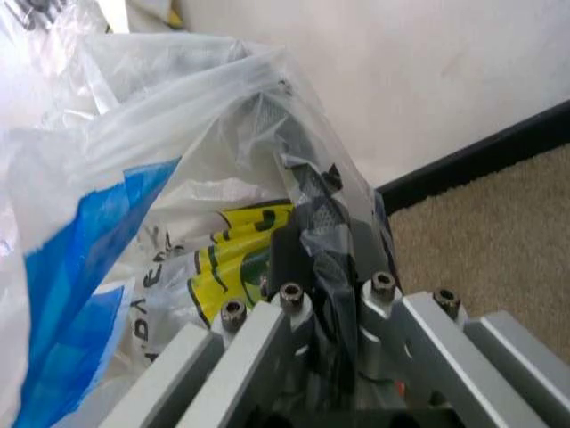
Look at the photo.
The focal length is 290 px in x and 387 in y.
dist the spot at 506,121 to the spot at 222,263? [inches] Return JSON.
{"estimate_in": 16.7}
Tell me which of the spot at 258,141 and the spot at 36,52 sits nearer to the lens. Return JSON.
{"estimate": "spot at 258,141"}
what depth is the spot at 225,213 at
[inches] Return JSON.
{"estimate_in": 6.2}
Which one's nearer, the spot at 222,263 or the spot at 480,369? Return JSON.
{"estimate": "spot at 480,369"}
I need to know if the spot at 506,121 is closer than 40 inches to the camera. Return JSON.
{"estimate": true}
